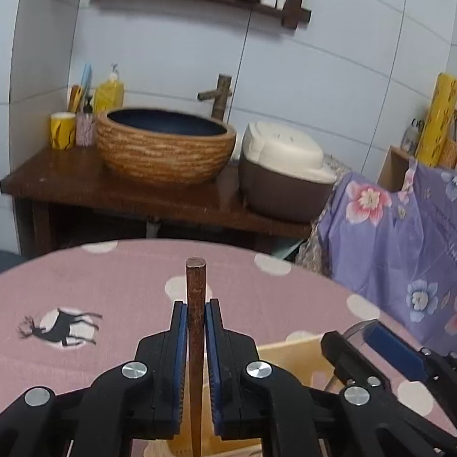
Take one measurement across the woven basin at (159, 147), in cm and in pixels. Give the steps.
Physical size ≈ 33.8 cm
Edges: (96, 135), (228, 159)
Size in the image = √((228 − 96)² + (159 − 135)²) = 134 px
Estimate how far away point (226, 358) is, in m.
0.087
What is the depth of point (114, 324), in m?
0.383
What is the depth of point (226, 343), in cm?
9.5
